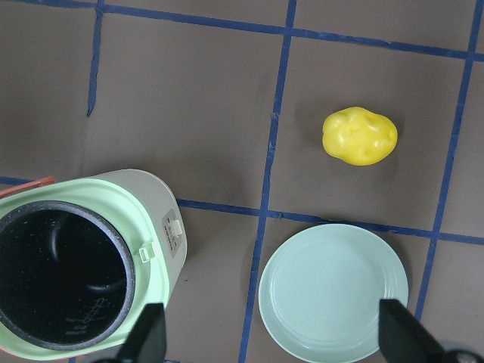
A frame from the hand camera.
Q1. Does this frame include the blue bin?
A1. No

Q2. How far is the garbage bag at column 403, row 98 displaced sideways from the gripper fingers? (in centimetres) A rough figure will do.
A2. No garbage bag visible

